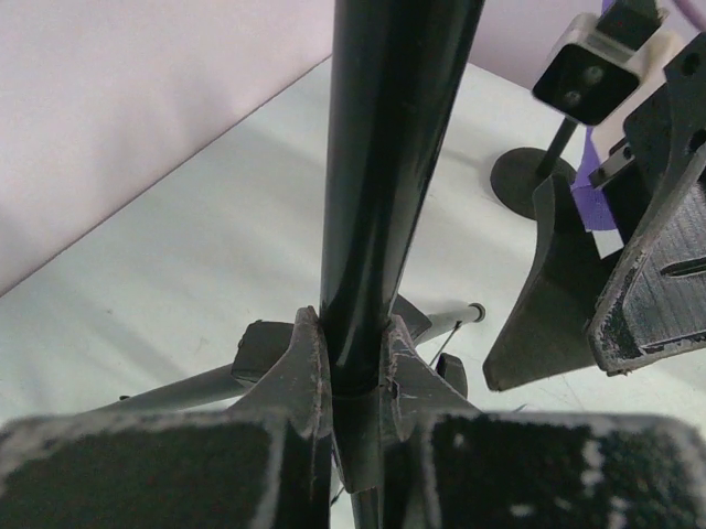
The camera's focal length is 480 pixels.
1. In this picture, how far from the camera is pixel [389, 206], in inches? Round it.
about 3 inches
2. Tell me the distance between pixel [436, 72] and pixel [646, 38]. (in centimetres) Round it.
about 20 centimetres
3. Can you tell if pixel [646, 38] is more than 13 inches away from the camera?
no
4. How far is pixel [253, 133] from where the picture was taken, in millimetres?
about 580 millimetres
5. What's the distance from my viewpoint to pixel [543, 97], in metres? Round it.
about 0.24 metres
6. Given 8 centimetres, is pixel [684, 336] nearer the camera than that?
no
